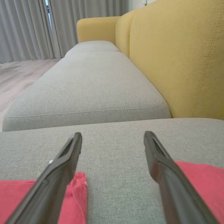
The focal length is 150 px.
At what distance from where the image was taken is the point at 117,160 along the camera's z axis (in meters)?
0.220

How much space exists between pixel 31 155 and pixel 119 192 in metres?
0.153

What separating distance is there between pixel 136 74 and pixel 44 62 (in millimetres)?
2778

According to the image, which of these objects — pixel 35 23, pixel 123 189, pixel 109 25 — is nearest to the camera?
pixel 123 189

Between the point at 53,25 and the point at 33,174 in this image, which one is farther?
the point at 53,25

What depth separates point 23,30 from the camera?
3.067m

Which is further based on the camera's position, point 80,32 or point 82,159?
point 80,32

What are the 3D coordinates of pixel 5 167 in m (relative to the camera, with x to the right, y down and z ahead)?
(-0.155, 0.080, 0.212)

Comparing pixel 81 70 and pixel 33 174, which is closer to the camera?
pixel 33 174

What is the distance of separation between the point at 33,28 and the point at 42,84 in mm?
3138

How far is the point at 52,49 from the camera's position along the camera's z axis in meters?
3.270

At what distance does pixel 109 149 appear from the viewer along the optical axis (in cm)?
24.5

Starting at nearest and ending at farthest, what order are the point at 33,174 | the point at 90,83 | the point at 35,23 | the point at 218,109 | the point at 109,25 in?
1. the point at 33,174
2. the point at 218,109
3. the point at 90,83
4. the point at 109,25
5. the point at 35,23

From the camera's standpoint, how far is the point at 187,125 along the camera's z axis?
1.056ft

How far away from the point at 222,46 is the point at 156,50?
1.111 feet

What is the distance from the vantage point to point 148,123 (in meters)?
0.342

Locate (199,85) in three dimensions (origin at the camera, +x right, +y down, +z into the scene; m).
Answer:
(0.236, -0.070, 0.418)

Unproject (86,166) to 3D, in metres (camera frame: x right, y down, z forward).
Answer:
(-0.036, 0.077, 0.210)

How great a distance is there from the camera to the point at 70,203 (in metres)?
0.155

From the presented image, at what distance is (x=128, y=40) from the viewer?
4.578 ft

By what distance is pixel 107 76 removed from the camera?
0.656m

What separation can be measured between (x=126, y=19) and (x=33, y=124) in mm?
1367

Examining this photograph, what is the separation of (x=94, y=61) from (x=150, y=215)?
2.855 ft
